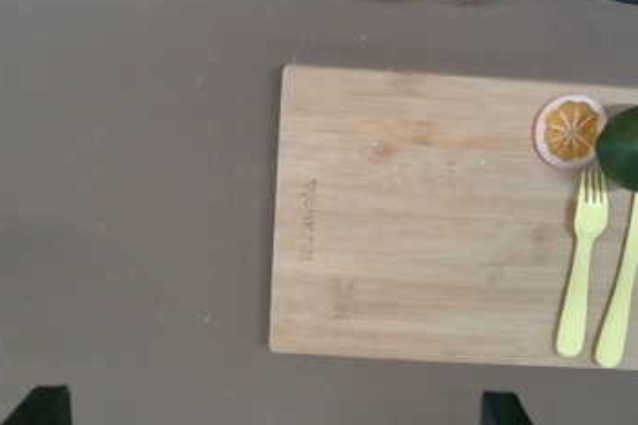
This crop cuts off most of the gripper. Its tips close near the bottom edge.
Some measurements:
| the cutting board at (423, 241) distance from fingertips | 0.41 meters |
